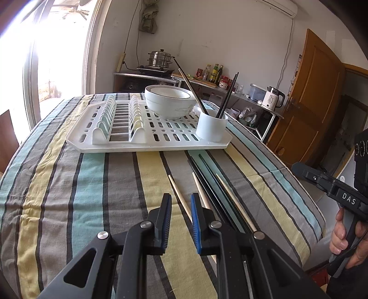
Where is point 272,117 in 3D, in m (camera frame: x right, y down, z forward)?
(0.934, -0.449, 1.198)

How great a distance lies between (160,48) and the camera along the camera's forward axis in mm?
1365

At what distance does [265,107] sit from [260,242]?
1.467 metres

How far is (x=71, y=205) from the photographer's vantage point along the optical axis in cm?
14.0

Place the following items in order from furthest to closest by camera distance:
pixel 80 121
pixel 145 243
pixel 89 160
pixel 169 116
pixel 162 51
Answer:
pixel 162 51
pixel 169 116
pixel 80 121
pixel 89 160
pixel 145 243

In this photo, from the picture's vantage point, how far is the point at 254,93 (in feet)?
4.276

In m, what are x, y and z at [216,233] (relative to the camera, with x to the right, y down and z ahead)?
(0.020, 0.042, 0.072)

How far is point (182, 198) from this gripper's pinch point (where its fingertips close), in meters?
0.071

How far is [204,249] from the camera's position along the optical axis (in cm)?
6.5

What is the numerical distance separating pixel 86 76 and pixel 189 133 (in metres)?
1.347

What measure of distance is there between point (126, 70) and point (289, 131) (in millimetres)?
2040

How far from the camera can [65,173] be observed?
174mm

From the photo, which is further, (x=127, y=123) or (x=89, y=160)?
(x=127, y=123)

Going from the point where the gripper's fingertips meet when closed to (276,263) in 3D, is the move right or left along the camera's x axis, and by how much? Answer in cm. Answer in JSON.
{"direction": "right", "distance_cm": 4.7}

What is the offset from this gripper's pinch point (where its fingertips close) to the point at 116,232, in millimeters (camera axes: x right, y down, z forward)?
(-76, 49, 7)

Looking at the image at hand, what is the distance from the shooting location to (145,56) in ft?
4.709

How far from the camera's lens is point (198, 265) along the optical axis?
129mm

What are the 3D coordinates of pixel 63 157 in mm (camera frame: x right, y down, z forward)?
(-225, -8, 198)

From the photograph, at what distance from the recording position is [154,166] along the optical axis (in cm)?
24.1

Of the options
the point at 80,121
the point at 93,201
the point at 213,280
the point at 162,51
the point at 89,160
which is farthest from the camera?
the point at 162,51

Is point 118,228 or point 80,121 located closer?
point 118,228

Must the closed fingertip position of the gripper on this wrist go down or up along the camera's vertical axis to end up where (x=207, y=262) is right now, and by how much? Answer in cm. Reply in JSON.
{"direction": "down", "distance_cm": 8.5}

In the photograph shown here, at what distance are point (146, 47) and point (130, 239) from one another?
80.66 inches

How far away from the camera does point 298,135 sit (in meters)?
1.282

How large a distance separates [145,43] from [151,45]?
0.088 meters

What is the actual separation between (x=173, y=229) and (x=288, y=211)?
24.3cm
